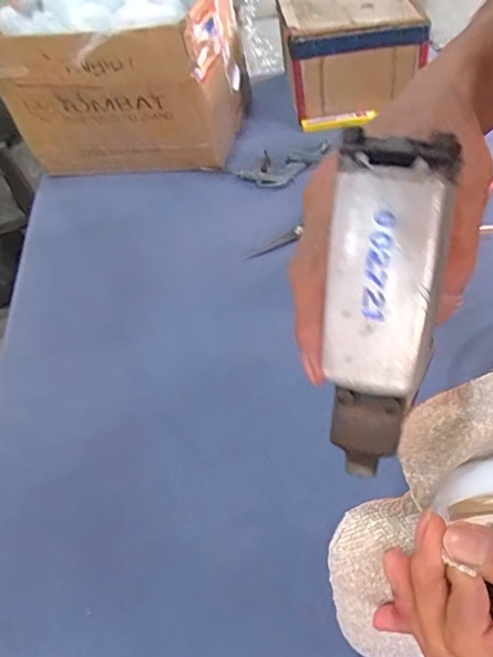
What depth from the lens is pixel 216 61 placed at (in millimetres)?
794

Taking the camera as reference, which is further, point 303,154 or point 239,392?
point 303,154

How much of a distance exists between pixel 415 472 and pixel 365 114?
78.3 cm

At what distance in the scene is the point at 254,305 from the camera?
0.660 m

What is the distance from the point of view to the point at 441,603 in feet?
0.646

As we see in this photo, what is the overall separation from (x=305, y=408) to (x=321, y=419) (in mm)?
23

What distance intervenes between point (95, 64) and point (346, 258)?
0.675m

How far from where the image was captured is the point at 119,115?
802 mm

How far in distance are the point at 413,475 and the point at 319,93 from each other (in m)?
0.768

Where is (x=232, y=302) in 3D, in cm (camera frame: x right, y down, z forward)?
(-1.1, -2.9, 67.5)

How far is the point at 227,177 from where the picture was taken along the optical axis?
823 millimetres

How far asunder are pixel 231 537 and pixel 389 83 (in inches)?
29.02

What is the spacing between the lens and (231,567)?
0.455m

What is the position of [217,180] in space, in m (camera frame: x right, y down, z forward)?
(-0.035, -0.215, 0.827)

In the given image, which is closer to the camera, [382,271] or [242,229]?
[382,271]

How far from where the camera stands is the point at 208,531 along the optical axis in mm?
483

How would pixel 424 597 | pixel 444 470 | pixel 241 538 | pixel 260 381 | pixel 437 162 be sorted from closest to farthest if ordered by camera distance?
1. pixel 437 162
2. pixel 424 597
3. pixel 444 470
4. pixel 241 538
5. pixel 260 381

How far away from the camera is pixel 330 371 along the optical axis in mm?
204

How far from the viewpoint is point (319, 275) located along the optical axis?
212 mm

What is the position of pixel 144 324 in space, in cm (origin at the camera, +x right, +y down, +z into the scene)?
(-12.2, 0.0, 69.9)

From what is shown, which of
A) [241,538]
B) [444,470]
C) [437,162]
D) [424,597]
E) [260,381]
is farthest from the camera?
[260,381]

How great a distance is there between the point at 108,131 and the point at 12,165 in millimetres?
973

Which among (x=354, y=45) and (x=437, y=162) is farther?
(x=354, y=45)
